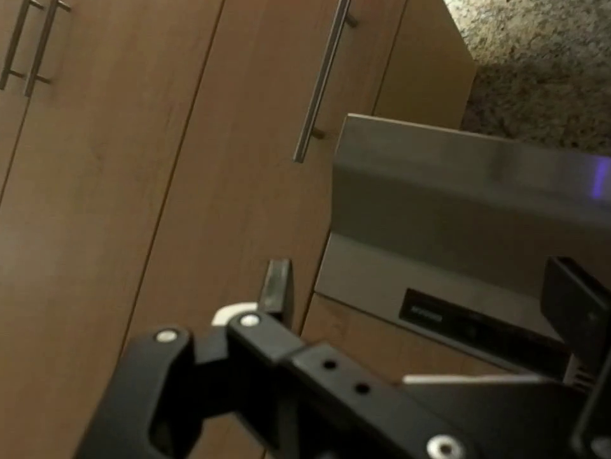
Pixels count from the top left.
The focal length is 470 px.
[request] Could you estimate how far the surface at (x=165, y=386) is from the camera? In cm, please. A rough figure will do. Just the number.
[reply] 9
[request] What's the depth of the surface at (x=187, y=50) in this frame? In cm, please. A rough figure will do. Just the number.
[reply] 62
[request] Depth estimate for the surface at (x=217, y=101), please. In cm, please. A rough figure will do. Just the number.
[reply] 59
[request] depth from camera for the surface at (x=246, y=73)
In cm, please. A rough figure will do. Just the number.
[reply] 57
